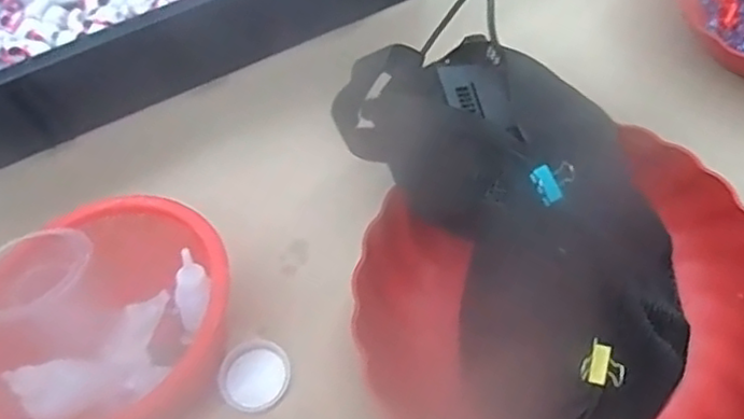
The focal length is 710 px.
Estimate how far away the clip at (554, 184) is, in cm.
37.4
